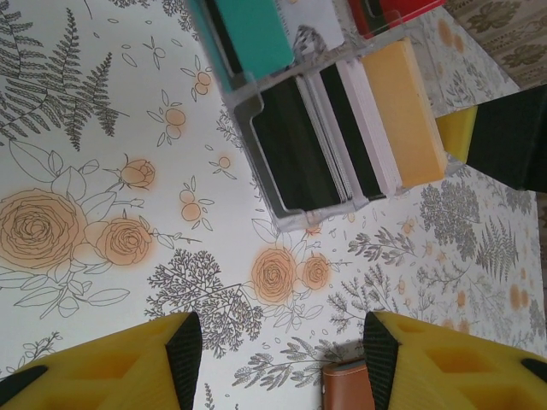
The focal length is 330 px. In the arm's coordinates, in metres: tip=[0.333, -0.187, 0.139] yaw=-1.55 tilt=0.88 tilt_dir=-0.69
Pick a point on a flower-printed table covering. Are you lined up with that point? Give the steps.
Flower-printed table covering: pixel (135, 222)
Going straight down, the gripper lands at: (147, 296)
Error right in the image ≈ -0.010 m
Error up in the image ≈ 0.042 m
Image right, in the arm's axes = (cos(yaw), sin(yaw)) = (cos(-1.55), sin(-1.55)) = (0.021, -1.000)
Image up, in the arm's axes = (-sin(yaw), cos(yaw)) = (1.000, 0.021)
Move = error right × image right + error up × image up = -0.010 × (0.021, -1.000) + 0.042 × (1.000, 0.021) = (0.042, 0.011) m
Goal = tip + move = (0.333, -0.187) + (0.042, 0.011) = (0.375, -0.176) m
Length of the move = √(0.042² + 0.011²) = 0.043 m
Lined up (within 0.02 m)? 0.043 ≥ 0.02, so no
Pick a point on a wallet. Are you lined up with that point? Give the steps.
Wallet: pixel (346, 384)
Going straight down, the gripper lands at: (147, 296)
Error right in the image ≈ 0.146 m
Error up in the image ≈ -0.075 m
Image right, in the arm's axes = (cos(yaw), sin(yaw)) = (cos(-1.55), sin(-1.55)) = (0.021, -1.000)
Image up, in the arm's axes = (-sin(yaw), cos(yaw)) = (1.000, 0.021)
Move = error right × image right + error up × image up = 0.146 × (0.021, -1.000) + (-0.075) × (1.000, 0.021) = (-0.072, -0.148) m
Goal = tip + move = (0.333, -0.187) + (-0.072, -0.148) = (0.261, -0.335) m
Length of the move = √((-0.072)² + (-0.148)²) = 0.165 m
Lined up (within 0.02 m)? 0.165 ≥ 0.02, so no
